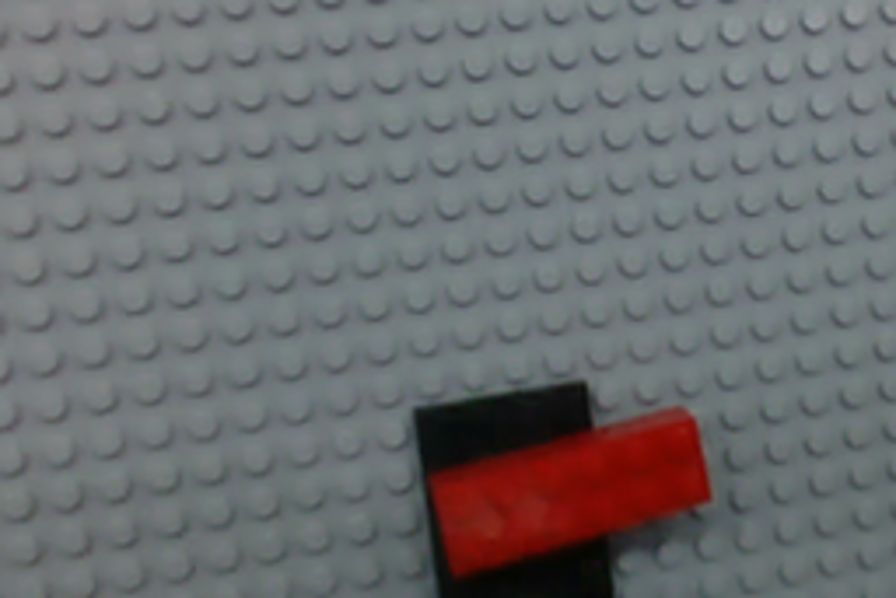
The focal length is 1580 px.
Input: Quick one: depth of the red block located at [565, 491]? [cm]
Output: Estimated at 27.8 cm.
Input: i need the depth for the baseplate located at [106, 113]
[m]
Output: Approximately 0.267 m.
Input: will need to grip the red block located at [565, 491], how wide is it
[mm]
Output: The red block located at [565, 491]: about 18 mm.
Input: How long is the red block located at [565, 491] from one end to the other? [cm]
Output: Roughly 4.8 cm.
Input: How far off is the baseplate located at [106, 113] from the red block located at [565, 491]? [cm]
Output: My estimate is 10.2 cm.
